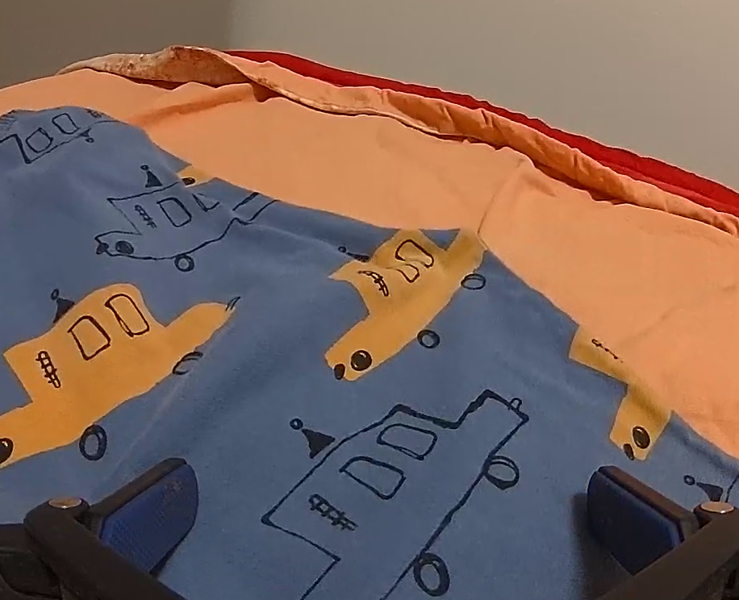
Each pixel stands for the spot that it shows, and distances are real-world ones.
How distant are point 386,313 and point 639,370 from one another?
0.318ft

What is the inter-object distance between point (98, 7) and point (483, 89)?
1008mm

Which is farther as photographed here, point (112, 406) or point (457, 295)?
point (457, 295)

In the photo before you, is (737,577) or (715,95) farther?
(715,95)

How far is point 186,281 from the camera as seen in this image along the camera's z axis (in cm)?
21.3

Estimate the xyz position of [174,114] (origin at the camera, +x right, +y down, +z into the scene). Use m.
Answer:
(-0.138, -0.132, 0.395)

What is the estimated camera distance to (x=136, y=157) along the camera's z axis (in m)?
0.27

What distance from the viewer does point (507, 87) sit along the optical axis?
1.26 metres

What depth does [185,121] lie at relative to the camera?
0.39 m

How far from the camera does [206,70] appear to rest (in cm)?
46.5

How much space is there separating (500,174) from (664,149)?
1.02 metres

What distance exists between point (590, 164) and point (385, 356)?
0.883 ft

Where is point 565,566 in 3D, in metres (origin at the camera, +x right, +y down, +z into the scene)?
(0.047, 0.064, 0.129)

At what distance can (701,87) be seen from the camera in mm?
1091

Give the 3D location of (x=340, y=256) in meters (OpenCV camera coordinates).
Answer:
(-0.011, -0.017, 0.237)

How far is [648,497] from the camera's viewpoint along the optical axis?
0.10 metres

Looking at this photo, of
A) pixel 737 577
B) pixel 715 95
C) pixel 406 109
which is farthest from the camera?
pixel 715 95

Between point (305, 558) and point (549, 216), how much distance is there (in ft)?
0.84

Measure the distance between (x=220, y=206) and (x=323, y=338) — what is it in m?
0.10

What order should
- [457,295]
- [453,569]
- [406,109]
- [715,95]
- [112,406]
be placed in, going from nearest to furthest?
[453,569] → [112,406] → [457,295] → [406,109] → [715,95]

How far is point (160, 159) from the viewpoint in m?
0.27

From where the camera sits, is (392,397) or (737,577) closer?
(737,577)

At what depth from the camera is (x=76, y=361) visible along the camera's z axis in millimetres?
166
